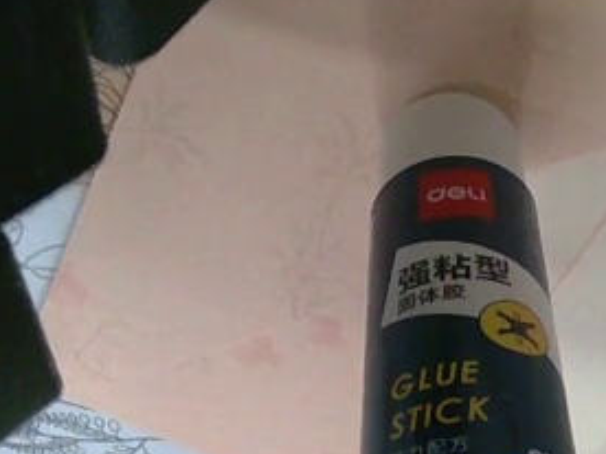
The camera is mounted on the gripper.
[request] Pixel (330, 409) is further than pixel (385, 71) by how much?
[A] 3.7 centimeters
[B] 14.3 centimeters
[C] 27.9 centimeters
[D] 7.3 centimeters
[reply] [A]
